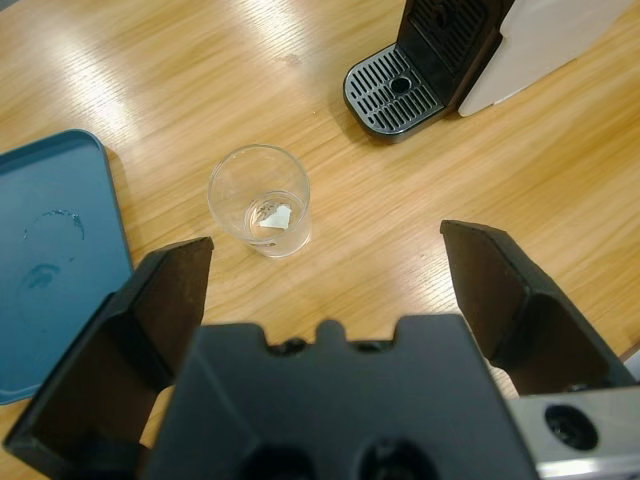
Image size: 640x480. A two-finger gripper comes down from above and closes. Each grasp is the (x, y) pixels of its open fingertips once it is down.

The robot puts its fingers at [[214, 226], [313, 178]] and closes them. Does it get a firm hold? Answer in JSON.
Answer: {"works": true}

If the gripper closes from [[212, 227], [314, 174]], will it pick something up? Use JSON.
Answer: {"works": true}

